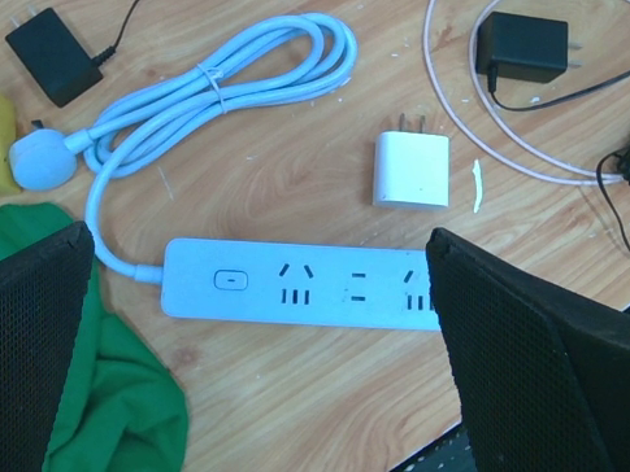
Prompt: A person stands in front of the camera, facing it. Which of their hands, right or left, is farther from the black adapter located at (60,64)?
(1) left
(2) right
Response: (1) left

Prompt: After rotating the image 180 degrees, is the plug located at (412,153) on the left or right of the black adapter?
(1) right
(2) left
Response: (2) left

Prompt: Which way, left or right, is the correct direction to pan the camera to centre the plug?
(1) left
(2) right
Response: (2) right

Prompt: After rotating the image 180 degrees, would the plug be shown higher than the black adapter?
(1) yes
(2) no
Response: (1) yes

